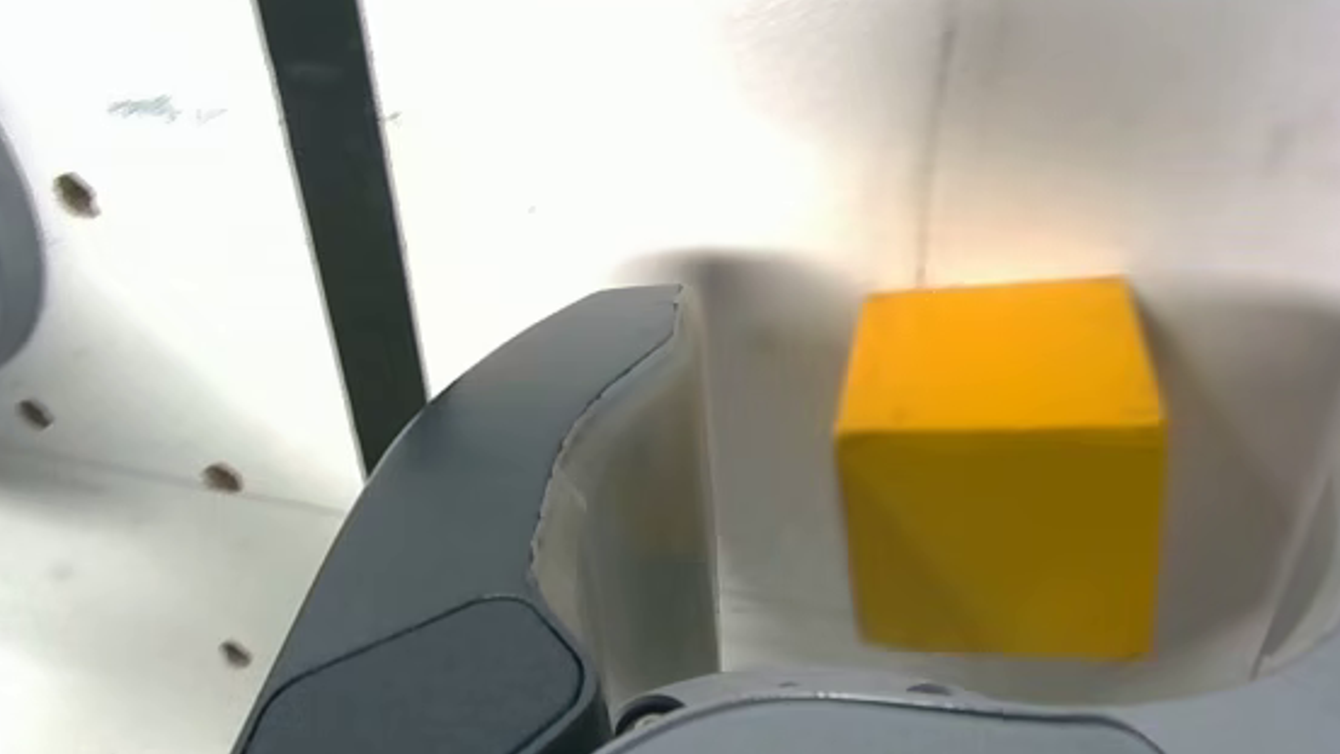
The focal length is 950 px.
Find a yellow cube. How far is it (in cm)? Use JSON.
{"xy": [999, 524], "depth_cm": 12.3}
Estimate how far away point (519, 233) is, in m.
0.166
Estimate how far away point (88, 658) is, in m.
0.282
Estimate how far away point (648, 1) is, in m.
0.139
